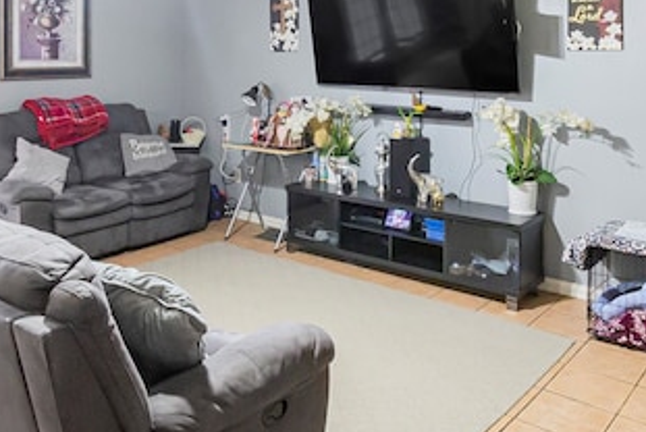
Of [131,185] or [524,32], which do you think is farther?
[131,185]

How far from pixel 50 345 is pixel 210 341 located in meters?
0.84

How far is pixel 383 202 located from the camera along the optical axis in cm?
469

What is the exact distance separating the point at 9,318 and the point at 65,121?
154 inches

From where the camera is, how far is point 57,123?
516 centimetres

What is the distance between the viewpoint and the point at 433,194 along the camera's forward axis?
4607mm

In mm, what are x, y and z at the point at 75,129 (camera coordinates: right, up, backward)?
(-1895, 664, -5280)

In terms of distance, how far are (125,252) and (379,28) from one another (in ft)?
8.02

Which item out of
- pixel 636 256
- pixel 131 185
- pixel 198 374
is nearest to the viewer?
pixel 198 374

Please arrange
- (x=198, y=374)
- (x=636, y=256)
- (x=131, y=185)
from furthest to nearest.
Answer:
1. (x=131, y=185)
2. (x=636, y=256)
3. (x=198, y=374)

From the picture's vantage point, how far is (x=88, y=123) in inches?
211

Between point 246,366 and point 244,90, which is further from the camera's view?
point 244,90

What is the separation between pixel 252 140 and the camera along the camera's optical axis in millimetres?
5550

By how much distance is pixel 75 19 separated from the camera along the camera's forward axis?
18.1 feet

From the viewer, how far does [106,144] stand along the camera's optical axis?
18.1 ft

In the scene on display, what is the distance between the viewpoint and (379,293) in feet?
14.3

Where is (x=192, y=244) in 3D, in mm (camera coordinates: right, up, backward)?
(-1011, -207, -5410)

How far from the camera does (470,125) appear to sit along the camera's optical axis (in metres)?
4.65

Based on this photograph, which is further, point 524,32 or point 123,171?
point 123,171

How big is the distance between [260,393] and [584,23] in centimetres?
312

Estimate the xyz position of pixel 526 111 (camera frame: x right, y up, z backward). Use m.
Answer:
(1.25, 0.66, -4.38)

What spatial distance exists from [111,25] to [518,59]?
11.1ft

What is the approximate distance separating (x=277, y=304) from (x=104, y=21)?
121 inches
